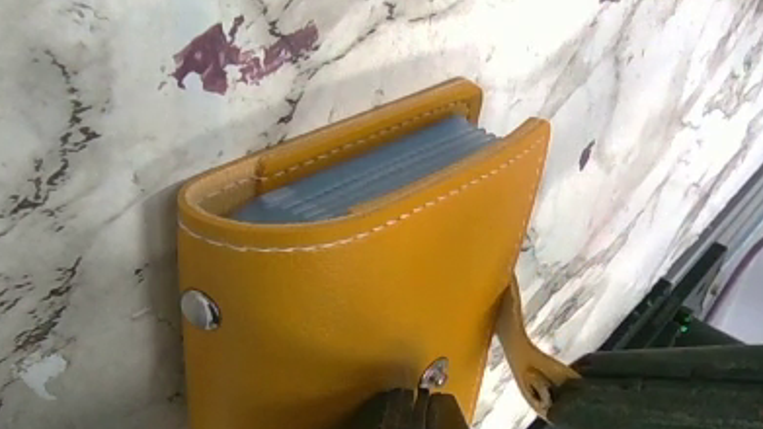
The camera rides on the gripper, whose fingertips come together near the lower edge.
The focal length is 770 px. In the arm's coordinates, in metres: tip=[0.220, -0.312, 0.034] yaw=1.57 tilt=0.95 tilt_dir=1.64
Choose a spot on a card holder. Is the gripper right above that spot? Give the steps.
Card holder: at (313, 316)
Spot straight below the gripper: (322, 357)
Gap right in the image ≈ -0.017 m
Gap up in the image ≈ 0.040 m
Image right, in the arm's axes = (cos(yaw), sin(yaw)) = (cos(1.57), sin(1.57)) = (0.001, 1.000)
Image up, in the arm's axes = (-sin(yaw), cos(yaw)) = (-1.000, 0.001)
Move = gap right × image right + gap up × image up = -0.017 × (0.001, 1.000) + 0.040 × (-1.000, 0.001) = (-0.040, -0.017) m
Target = tip + move = (0.220, -0.312) + (-0.040, -0.017) = (0.180, -0.329) m
Distance to move = √((-0.040)² + (-0.017)²) = 0.043 m
Lined up (within 0.02 m)? 0.043 ≥ 0.02, so no
